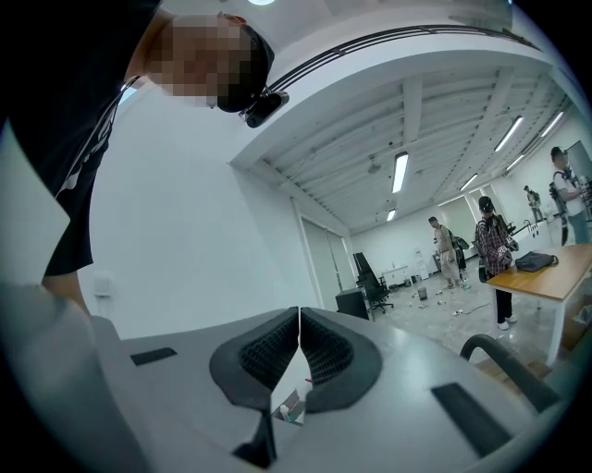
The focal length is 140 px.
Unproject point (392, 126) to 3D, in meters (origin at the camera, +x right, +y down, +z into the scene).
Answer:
(1.179, -1.463, 1.309)

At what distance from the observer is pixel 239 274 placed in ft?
3.116

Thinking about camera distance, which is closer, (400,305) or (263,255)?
(263,255)

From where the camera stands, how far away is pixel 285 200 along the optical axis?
6.439ft

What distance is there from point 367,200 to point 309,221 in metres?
1.642

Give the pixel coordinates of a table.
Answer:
(546, 276)

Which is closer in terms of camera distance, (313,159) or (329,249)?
(313,159)

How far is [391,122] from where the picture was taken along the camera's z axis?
1.258m

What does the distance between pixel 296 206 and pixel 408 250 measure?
4279mm

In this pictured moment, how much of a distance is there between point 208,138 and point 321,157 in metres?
1.379

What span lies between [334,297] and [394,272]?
2871mm

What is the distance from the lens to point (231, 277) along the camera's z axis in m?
0.888

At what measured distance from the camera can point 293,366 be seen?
991 millimetres

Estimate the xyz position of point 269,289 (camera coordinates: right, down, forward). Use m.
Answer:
(-0.273, 0.437, 1.150)

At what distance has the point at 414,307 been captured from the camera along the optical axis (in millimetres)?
2503

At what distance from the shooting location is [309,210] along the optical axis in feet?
8.812

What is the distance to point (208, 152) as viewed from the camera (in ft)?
3.284

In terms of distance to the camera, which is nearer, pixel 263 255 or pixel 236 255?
pixel 236 255
